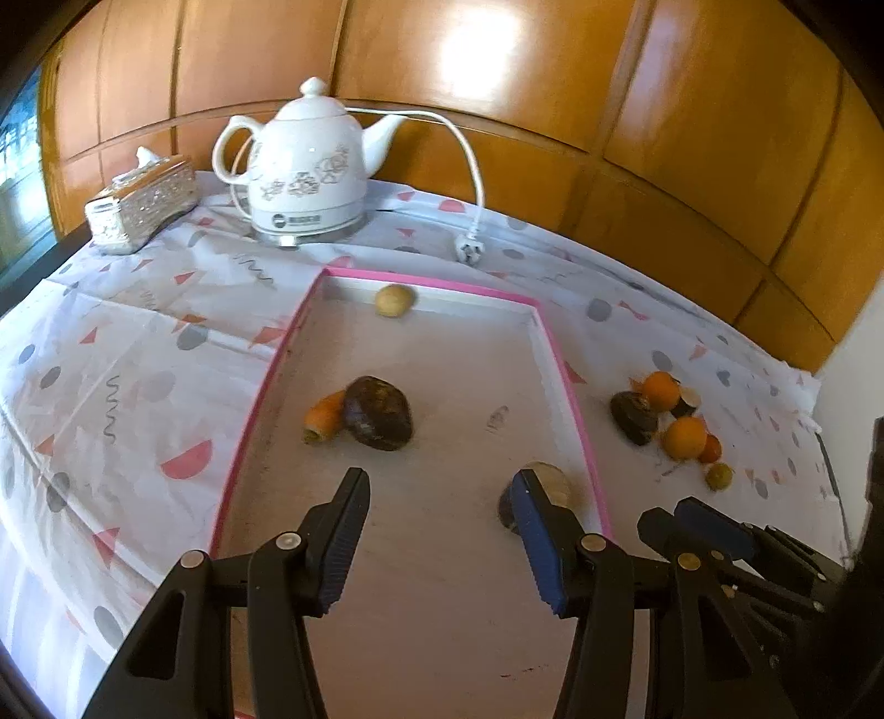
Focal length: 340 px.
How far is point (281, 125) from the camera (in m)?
0.25
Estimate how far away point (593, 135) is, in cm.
32.9
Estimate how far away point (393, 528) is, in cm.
16.1
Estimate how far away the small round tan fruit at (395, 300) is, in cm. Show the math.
Real size ~ 3.2 cm
Opposite edges: (374, 300), (414, 300)
Size in pixels = 414 - 374 = 40 px
Distance from the camera = focal length * real size / size in pixels = 340 * 3.2 / 40 = 27.2 cm
